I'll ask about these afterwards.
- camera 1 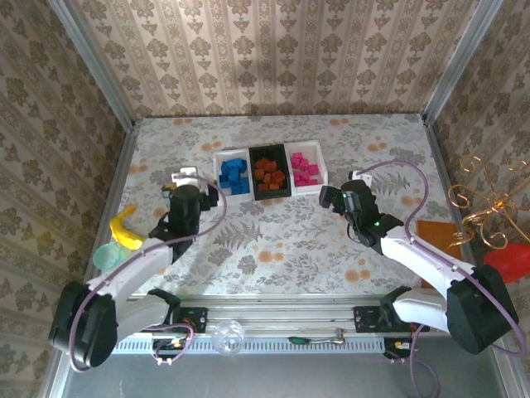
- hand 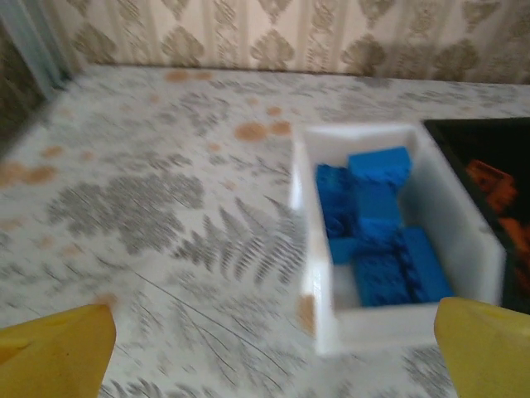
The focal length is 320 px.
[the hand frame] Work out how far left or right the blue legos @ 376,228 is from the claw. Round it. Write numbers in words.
Right: eight centimetres.

